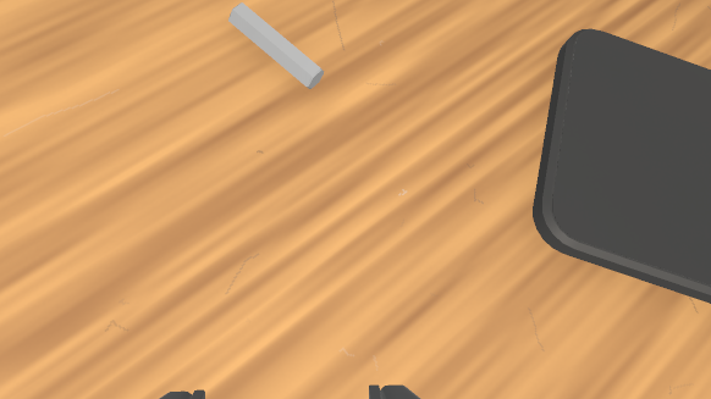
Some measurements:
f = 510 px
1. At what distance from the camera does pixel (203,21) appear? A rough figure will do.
Pixel (203,21) is at a depth of 15 centimetres.
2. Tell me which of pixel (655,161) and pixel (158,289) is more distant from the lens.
When pixel (655,161) and pixel (158,289) are compared by camera distance, the farther is pixel (655,161).
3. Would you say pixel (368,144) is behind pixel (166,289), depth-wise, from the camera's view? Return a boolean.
True
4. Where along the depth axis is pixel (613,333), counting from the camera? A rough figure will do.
From the viewpoint of this photo, pixel (613,333) is 13 centimetres away.
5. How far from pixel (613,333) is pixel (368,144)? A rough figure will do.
distance from pixel (368,144) to pixel (613,333) is roughly 8 centimetres
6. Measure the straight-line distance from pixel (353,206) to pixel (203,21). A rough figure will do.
In the real scene, pixel (353,206) and pixel (203,21) are separated by 7 centimetres, point to point.
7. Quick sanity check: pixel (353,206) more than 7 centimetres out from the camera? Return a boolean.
True
